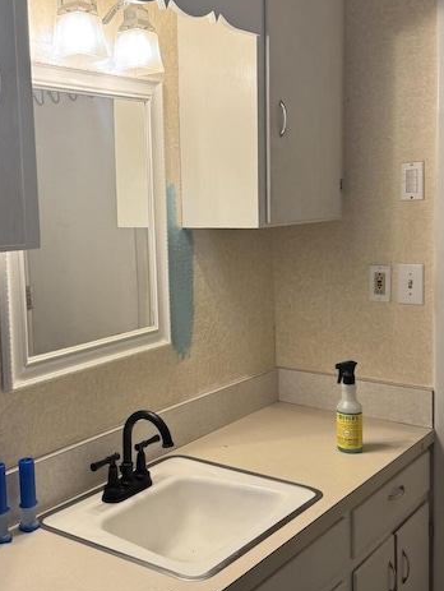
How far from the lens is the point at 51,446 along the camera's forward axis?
183 cm

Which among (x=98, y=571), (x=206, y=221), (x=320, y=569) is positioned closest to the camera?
(x=98, y=571)

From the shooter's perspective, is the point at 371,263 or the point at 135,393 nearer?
the point at 135,393

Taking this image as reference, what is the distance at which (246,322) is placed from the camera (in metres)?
2.51

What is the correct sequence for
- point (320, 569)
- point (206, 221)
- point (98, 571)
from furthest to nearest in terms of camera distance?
point (206, 221)
point (320, 569)
point (98, 571)

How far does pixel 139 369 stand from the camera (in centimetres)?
207

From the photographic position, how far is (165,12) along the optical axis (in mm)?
2083

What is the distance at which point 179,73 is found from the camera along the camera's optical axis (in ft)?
6.99

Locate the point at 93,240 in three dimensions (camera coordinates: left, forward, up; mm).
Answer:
(325, 1934, 140)

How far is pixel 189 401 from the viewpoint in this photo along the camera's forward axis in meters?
2.23

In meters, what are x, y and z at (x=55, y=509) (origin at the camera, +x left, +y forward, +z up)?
(0.38, 1.78, -0.49)

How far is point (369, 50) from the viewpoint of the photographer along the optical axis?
239 centimetres

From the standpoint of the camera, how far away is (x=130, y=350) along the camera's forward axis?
205 cm

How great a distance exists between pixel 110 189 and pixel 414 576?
4.74ft

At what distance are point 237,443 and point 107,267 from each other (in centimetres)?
65

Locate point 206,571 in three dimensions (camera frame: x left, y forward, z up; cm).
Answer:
(3, 148, -52)

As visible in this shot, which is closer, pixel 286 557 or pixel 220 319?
pixel 286 557

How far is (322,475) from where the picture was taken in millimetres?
1992

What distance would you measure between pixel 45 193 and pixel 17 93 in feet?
1.62

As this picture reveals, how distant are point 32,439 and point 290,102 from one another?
1.12 metres

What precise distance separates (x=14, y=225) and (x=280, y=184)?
0.98m

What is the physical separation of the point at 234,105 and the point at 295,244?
68cm
